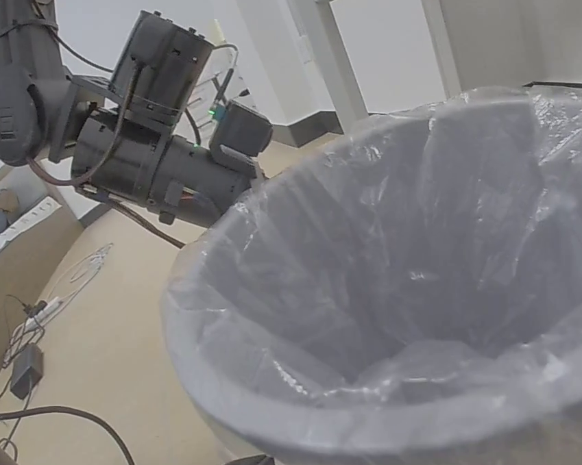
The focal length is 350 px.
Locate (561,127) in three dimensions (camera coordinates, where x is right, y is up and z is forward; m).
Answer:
(0.138, 0.064, 0.151)

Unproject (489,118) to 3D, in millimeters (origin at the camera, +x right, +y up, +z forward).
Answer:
(115, 74, 191)

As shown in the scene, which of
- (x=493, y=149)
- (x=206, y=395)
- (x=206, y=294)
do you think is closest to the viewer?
(x=206, y=395)

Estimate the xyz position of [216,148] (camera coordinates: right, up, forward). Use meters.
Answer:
(-0.056, 0.061, 0.273)

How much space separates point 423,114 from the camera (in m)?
0.22

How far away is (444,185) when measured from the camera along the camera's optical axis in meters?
0.22

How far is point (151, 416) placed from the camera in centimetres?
50.7

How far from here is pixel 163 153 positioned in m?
0.26

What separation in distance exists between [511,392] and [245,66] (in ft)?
5.47

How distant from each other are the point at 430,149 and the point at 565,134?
0.289ft

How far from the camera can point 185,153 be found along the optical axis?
26.8 centimetres

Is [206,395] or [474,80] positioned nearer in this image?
[206,395]

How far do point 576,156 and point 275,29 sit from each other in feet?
4.43

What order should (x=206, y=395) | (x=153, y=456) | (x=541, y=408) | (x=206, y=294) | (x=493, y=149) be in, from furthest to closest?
(x=153, y=456), (x=493, y=149), (x=206, y=294), (x=206, y=395), (x=541, y=408)

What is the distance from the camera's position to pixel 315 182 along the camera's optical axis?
233 mm

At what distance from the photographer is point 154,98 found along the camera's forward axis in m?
0.24

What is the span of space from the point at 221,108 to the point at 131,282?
0.89 metres

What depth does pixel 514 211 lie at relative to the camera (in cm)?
18.9

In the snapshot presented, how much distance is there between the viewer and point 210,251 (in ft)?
0.61

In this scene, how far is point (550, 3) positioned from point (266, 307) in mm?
852

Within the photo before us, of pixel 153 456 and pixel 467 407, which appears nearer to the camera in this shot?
pixel 467 407

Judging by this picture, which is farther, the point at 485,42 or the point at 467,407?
the point at 485,42

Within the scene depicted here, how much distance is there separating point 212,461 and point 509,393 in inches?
16.76
